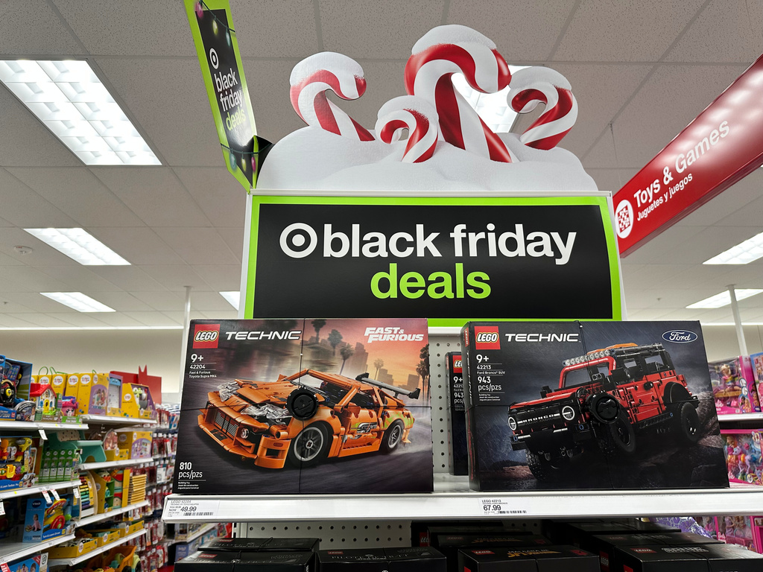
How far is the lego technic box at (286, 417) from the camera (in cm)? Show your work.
Edges: (180, 406), (429, 406)
Real size: about 39.8 cm
Size in pixels = 429 - 180 = 249 px
Focal length: about 530 px
Distance from the camera = focal length * real size / size in pixels = 530 * 39.8 / 249 = 84.7 cm
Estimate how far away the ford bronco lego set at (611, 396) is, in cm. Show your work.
Edges: (464, 404), (715, 401)
Real size: about 40.8 cm
Size in pixels = sqrt((715 - 464)^2 + (404 - 401)^2) = 251 px
Distance from the camera = focal length * real size / size in pixels = 530 * 40.8 / 251 = 86.2 cm
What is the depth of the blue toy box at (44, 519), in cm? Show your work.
Edges: (40, 497), (40, 541)
Real size: about 26.7 cm
Size in pixels = 541 - 497 = 44 px
Distance from the camera = focal length * real size / size in pixels = 530 * 26.7 / 44 = 321.6 cm
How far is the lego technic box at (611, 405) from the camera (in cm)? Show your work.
Edges: (464, 405), (714, 402)
Real size: about 40.7 cm
Size in pixels = sqrt((714 - 464)^2 + (405 - 402)^2) = 250 px
Distance from the camera = focal length * real size / size in pixels = 530 * 40.7 / 250 = 86.3 cm
